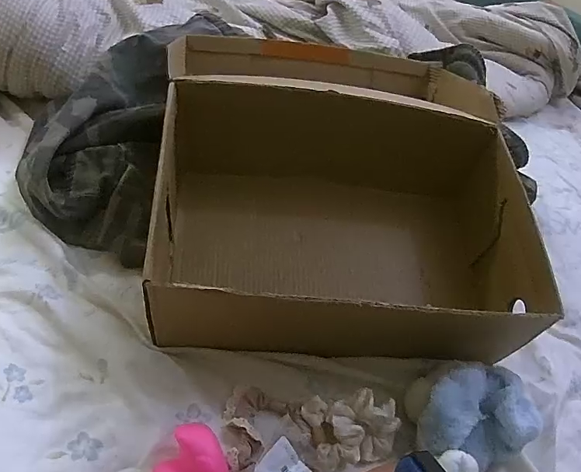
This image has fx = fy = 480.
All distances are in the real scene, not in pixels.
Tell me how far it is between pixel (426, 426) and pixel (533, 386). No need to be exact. Going straight from pixel (426, 426) to pixel (533, 386) covers 12 cm.
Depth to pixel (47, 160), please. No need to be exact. Pixel (47, 160) has a depth from the camera of 36 cm.
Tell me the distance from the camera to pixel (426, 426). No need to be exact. Looking through the camera, pixel (426, 426) is about 28 cm away.
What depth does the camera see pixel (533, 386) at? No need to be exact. From the viewpoint of this photo, pixel (533, 386) is 34 cm away.
